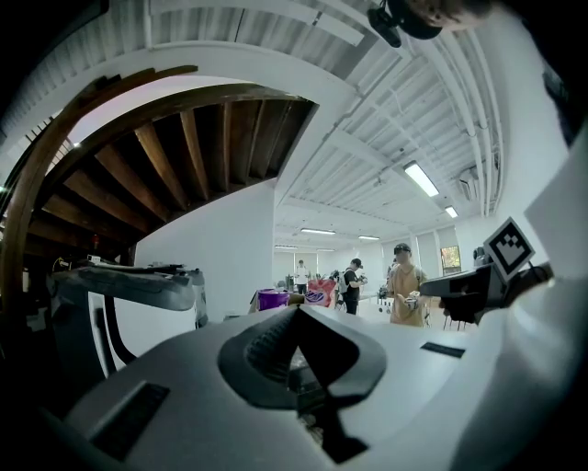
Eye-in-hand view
How far away does the spot at [190, 235] sit from the point where this was shot, in m? No need to be exact. Digits only. -> 1.4
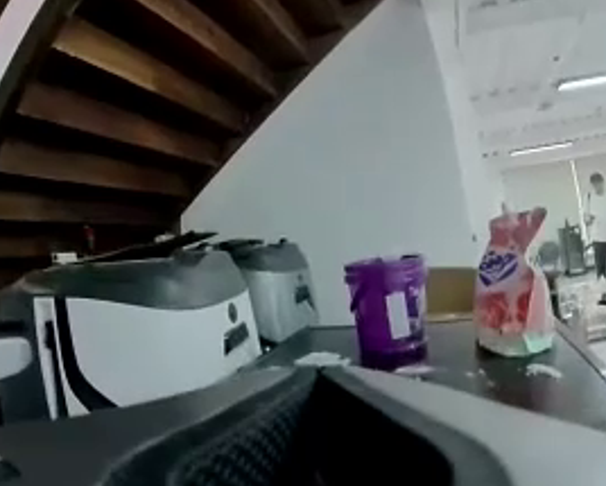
How far away does the spot at [87, 159] sit from the point where this was shot, in m? No need to be exact. Digits only. -> 1.4
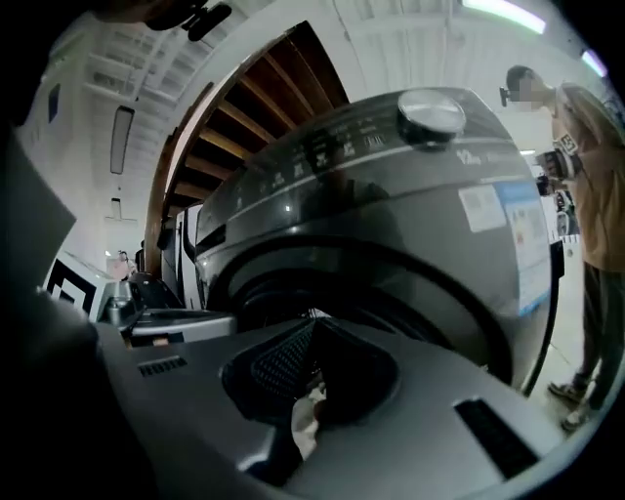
How far away does the spot at [256, 151] sit from the point where this was shot, in m? No need to be exact. Digits only. -> 1.4
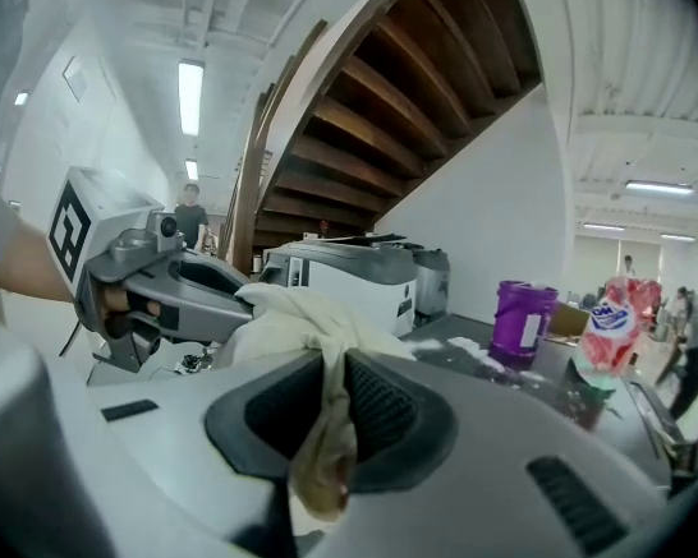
How far away does the spot at [339, 107] sit from the point where this was shot, in m? No need to be exact. Digits only. -> 0.9
